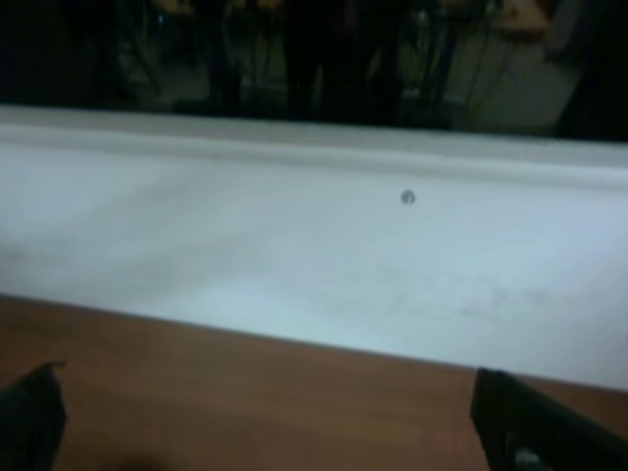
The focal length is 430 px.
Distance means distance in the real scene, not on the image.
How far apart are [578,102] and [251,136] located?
37.3 cm

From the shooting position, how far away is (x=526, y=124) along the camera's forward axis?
52.1 centimetres

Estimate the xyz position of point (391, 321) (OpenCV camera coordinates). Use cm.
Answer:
(12.1, 13.6, 68.8)

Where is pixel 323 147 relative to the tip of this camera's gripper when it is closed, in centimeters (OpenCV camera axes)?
(2.0, -13.7, 40.2)

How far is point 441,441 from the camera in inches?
25.24

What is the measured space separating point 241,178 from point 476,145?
28.1 centimetres

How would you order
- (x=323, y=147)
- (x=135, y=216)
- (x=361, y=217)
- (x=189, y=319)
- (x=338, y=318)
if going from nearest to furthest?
(x=323, y=147), (x=361, y=217), (x=135, y=216), (x=338, y=318), (x=189, y=319)

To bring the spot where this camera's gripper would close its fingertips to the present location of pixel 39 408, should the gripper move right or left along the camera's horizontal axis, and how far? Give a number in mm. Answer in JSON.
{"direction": "left", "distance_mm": 45}

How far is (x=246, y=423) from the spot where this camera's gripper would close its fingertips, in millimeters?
609

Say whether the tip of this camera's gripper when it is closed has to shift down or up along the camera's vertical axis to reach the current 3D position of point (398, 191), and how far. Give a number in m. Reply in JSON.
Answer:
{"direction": "up", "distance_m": 0.087}

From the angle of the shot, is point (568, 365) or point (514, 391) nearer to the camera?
point (514, 391)

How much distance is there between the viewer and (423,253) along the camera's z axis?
1.914 ft

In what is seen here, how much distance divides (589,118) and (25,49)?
70.8cm

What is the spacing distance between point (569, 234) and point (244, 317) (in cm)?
49.3

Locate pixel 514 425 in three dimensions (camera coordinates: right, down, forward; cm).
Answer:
(3.7, 3.6, 8.3)

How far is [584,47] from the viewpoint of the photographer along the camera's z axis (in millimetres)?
482

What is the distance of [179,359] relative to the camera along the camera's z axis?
2.350 ft

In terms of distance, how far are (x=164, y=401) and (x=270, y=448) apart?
186mm

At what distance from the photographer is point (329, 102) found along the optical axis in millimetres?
539

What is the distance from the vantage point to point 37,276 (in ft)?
2.451

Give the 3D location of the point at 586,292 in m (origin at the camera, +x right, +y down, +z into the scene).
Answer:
(0.357, 0.075, 0.593)

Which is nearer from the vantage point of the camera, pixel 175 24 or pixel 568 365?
pixel 175 24

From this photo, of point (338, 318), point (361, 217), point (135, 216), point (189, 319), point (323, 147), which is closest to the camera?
point (323, 147)

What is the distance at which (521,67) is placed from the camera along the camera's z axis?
0.496 metres

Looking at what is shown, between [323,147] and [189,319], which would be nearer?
[323,147]

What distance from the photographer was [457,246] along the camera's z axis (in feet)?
1.867

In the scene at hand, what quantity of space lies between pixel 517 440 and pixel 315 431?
613 millimetres
